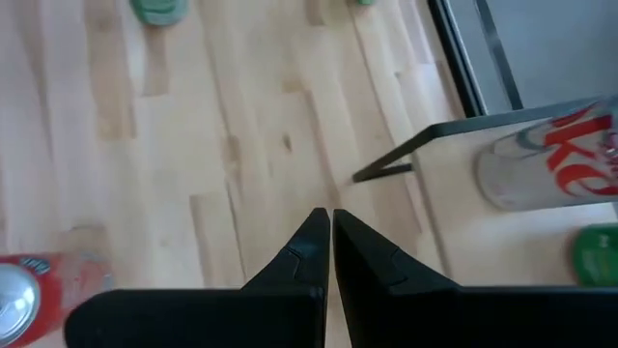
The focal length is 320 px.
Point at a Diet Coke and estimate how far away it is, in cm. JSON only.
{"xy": [555, 156], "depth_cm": 20.5}
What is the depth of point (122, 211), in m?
0.340
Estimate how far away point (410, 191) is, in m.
0.421
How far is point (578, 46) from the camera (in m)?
1.771
